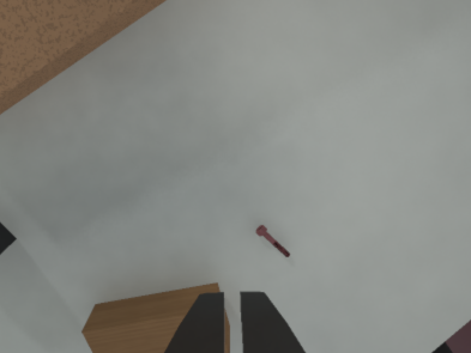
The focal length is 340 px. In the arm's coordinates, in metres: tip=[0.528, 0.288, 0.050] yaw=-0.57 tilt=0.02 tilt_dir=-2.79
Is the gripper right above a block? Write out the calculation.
Block: at (140, 328)
Going straight down, the gripper lands at: (230, 159)
Gap right in the image ≈ -0.048 m
Gap up in the image ≈ -0.082 m
Image right, in the arm's axes = (cos(yaw), sin(yaw)) = (cos(-0.57), sin(-0.57)) = (0.842, -0.540)
Image up, in the arm's axes = (-sin(yaw), cos(yaw)) = (0.540, 0.842)
Move = gap right · image right + gap up · image up = -0.048 · (0.842, -0.540) + (-0.082) · (0.540, 0.842) = (-0.085, -0.043) m
Goal = tip + move = (0.528, 0.288) + (-0.085, -0.043) = (0.443, 0.245) m
Distance to move = √((-0.085)² + (-0.043)²) = 0.095 m
Lined up (within 0.02 m)? 0.095 ≥ 0.02, so no
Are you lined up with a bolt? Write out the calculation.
Bolt: at (271, 239)
Going straight down, the gripper lands at: (230, 159)
Gap right in the image ≈ 0.019 m
Gap up in the image ≈ -0.043 m
Image right, in the arm's axes = (cos(yaw), sin(yaw)) = (cos(-0.57), sin(-0.57)) = (0.842, -0.540)
Image up, in the arm's axes = (-sin(yaw), cos(yaw)) = (0.540, 0.842)
Move = gap right · image right + gap up · image up = 0.019 · (0.842, -0.540) + (-0.043) · (0.540, 0.842) = (-0.007, -0.046) m
Goal = tip + move = (0.528, 0.288) + (-0.007, -0.046) = (0.521, 0.242) m
Distance to move = √((-0.007)² + (-0.046)²) = 0.047 m
Lined up (within 0.02 m)? 0.047 ≥ 0.02, so no
